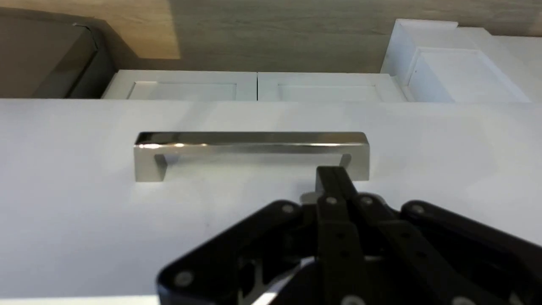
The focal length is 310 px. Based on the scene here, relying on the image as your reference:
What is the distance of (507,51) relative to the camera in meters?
0.84

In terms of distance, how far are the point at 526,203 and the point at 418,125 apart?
0.09 meters

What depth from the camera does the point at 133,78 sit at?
2.849ft

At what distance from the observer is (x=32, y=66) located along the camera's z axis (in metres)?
0.70

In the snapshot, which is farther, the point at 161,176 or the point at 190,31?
the point at 190,31

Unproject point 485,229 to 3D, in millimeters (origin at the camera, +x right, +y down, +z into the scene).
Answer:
(73, 26, 107)

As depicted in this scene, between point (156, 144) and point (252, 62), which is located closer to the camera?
point (156, 144)

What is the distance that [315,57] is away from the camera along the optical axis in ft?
3.29

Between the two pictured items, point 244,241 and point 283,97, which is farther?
point 283,97

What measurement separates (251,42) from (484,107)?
0.80 metres

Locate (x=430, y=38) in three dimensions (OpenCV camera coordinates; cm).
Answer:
(44.2, -32.4, 87.2)

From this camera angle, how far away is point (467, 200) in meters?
0.20

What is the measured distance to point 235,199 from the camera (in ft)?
0.63

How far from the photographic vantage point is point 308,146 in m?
0.19

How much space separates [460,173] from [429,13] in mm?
881

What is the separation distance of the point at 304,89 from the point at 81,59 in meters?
0.59

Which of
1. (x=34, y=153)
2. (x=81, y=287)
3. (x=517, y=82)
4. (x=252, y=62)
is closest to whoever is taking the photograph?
(x=81, y=287)

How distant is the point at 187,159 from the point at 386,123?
15.7 centimetres

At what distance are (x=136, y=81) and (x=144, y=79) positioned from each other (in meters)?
0.02

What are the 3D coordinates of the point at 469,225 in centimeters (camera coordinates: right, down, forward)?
(6.9, 2.5, 10.9)

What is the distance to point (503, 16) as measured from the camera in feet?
3.04

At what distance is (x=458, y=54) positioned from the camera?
32.72 inches

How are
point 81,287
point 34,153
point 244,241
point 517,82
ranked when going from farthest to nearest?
point 517,82
point 34,153
point 81,287
point 244,241
